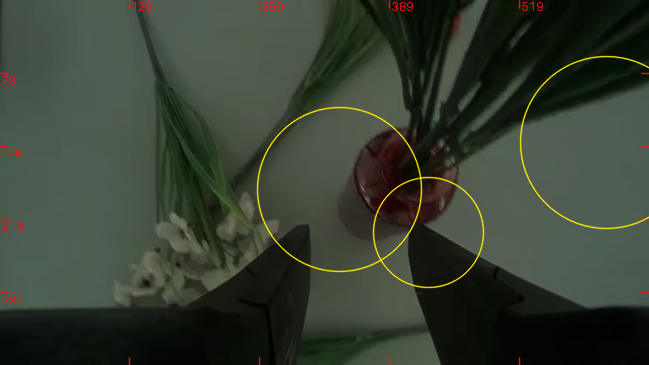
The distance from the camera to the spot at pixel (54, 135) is 26.6 cm.
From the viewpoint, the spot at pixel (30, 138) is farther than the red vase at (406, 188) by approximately 11.9 cm.
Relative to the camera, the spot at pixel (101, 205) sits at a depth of 25.4 cm.
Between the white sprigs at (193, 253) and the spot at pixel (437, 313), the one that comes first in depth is the spot at pixel (437, 313).
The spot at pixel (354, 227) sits 25.7 cm from the camera.
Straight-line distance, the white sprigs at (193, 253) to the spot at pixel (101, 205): 9.5 cm.
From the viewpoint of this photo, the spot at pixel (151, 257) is 22.8 cm away.
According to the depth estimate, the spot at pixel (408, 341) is 23.7 cm from the camera.
